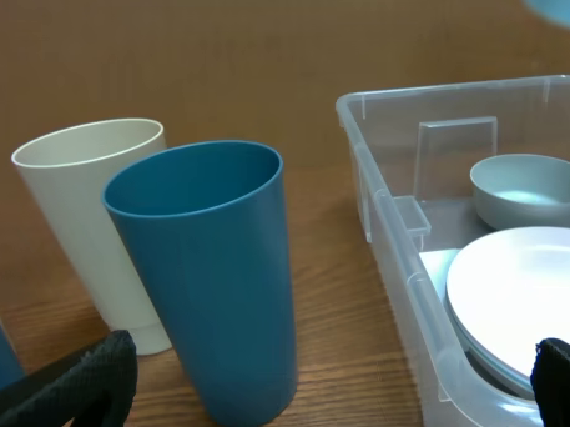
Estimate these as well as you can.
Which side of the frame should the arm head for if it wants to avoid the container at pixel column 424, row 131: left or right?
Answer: Left
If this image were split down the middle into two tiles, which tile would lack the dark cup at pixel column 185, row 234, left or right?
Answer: Right
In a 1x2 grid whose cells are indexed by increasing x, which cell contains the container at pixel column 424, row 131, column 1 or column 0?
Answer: Column 1
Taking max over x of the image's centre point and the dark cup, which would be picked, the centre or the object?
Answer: The centre
